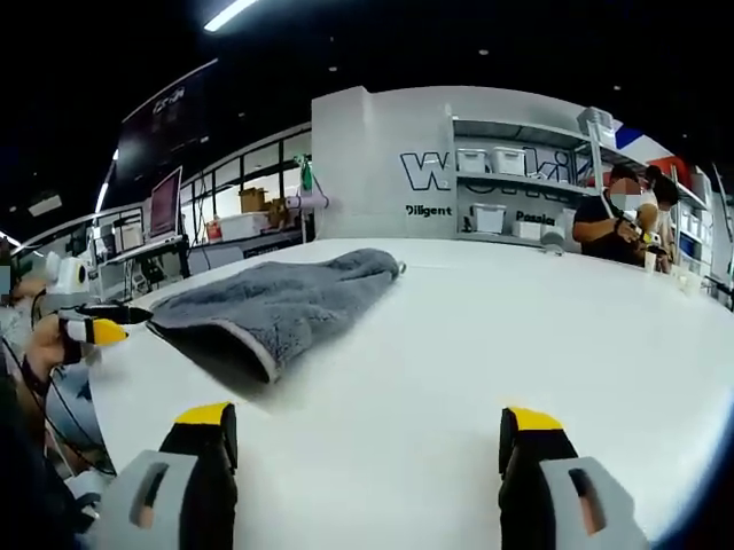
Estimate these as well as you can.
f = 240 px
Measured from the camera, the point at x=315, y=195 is 101 in away.
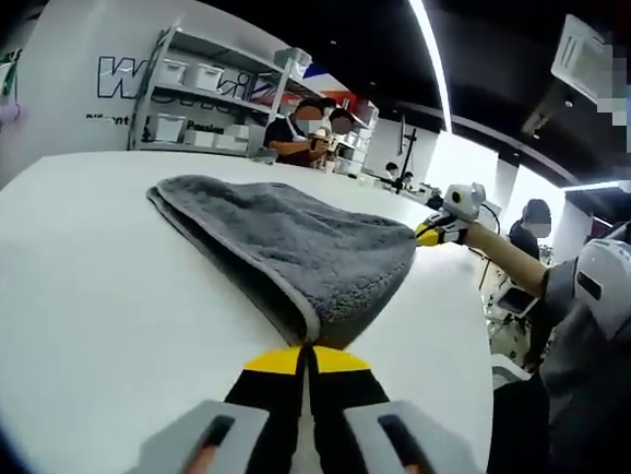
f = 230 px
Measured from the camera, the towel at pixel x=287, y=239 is 9 in away.
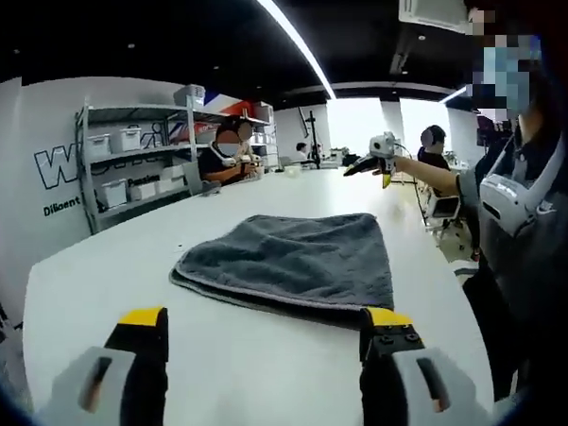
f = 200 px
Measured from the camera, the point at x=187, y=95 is 94 in away.
